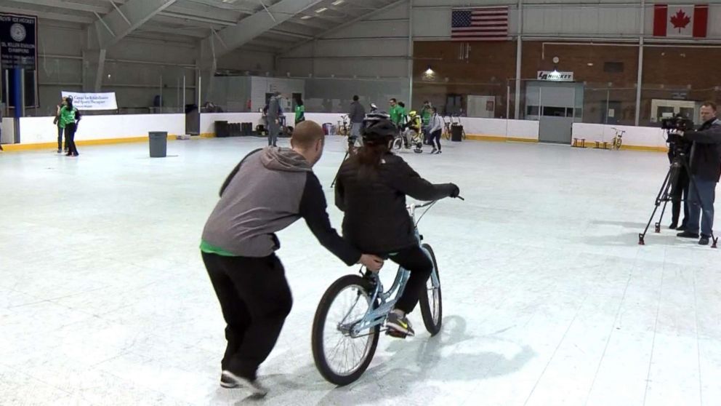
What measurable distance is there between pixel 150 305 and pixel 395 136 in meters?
2.42

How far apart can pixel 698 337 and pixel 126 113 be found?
2124 centimetres

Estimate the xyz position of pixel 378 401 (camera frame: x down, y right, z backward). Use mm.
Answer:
(980, 88, -3432)

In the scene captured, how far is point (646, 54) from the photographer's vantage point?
27.4 m

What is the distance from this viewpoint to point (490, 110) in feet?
93.0

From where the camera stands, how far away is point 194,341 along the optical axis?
423cm

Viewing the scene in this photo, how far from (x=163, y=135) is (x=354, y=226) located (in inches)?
536

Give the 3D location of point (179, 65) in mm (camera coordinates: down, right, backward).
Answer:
(-5831, -7646, -29375)

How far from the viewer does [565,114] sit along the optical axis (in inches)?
1030

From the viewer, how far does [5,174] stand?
12.5 metres

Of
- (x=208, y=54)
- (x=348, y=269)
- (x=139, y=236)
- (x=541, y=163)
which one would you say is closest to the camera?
(x=348, y=269)

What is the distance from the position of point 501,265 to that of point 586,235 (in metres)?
2.13

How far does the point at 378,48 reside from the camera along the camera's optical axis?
3266 centimetres

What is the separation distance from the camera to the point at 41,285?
17.6ft

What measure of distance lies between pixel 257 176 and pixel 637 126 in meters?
23.1

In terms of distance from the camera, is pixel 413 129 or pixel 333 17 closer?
pixel 413 129

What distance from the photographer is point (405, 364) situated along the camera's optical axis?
3936mm

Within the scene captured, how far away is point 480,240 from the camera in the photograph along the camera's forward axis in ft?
24.8

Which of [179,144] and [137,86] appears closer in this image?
[179,144]

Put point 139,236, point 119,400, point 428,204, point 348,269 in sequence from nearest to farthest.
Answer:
point 119,400 → point 428,204 → point 348,269 → point 139,236

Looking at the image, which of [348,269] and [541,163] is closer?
[348,269]

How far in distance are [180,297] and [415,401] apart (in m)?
2.37

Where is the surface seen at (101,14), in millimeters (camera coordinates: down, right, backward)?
(-6490, -8951, -23969)
